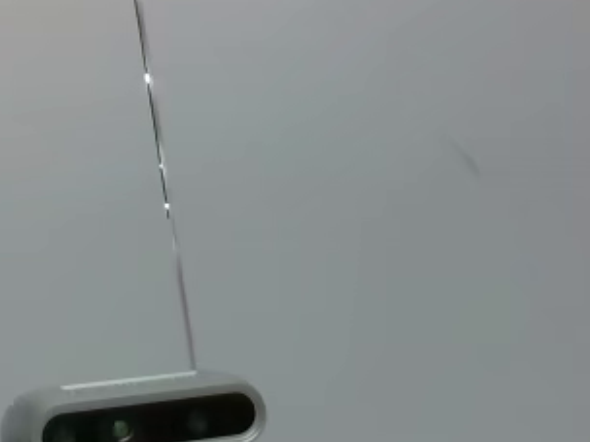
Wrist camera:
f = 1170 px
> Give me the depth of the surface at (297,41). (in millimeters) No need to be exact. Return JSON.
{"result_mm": 985}
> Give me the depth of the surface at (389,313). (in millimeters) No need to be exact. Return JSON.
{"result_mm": 966}
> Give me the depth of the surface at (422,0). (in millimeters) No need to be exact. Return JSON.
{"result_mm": 1009}
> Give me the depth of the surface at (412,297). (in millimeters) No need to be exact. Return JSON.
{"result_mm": 971}
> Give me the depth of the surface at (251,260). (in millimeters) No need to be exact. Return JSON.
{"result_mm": 949}
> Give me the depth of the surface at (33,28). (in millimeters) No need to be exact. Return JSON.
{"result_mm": 951}
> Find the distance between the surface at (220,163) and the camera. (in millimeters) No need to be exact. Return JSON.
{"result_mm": 957}
